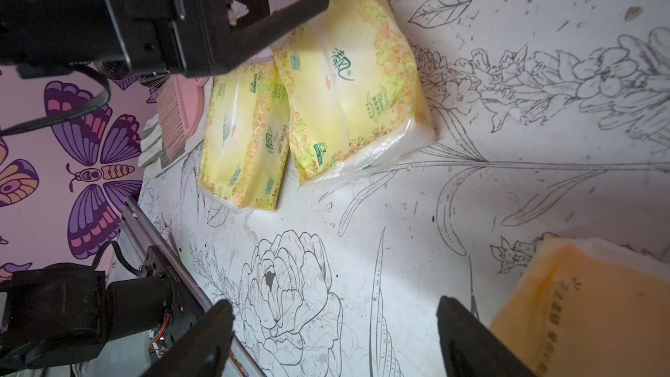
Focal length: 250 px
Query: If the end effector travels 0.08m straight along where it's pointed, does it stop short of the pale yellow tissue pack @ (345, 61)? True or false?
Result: True.
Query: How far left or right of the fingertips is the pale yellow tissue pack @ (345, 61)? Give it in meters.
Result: Right by 0.005m.
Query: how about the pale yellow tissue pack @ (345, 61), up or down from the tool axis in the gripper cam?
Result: Up.
